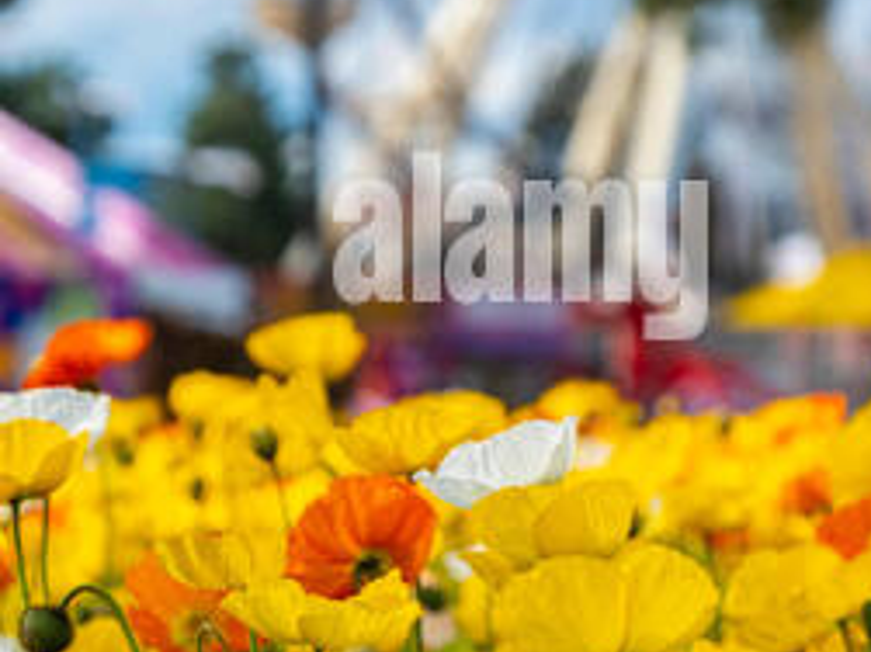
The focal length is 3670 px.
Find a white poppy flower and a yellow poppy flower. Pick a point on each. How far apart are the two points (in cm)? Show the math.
White poppy flower: pixel (504, 462), depth: about 137.8 cm
Yellow poppy flower: pixel (605, 608), depth: about 135.2 cm
Gap across the image: about 6.4 cm
Depth gap = 137.8 - 135.2 = 2.6 cm
Straight-line distance = sqrt(gap across the image^2 + depth gap^2) = sqrt(6.4^2 + 2.6^2) = 6.9 cm
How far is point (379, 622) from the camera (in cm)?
135.6
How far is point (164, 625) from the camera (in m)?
1.392
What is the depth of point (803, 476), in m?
1.456
